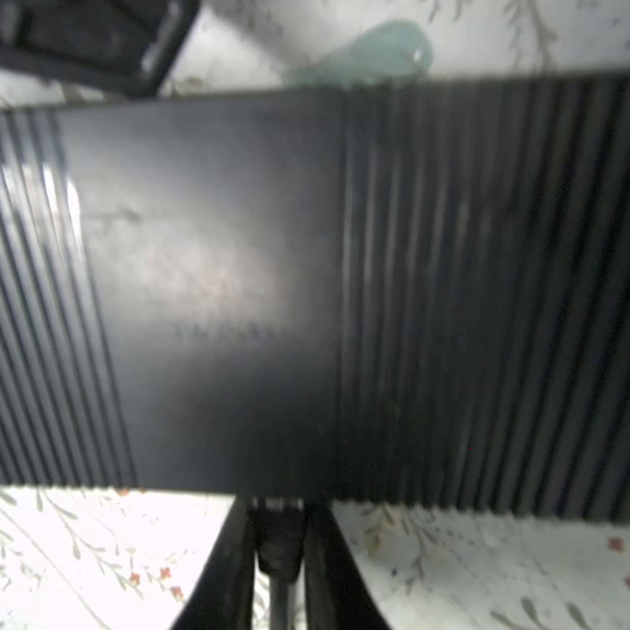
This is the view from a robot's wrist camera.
| the plug @ (281, 545) side-to-side offset (millimetres; use signs: + is left) | -1 |
| the plug @ (281, 545) depth (from camera) (millimetres) | 80 |
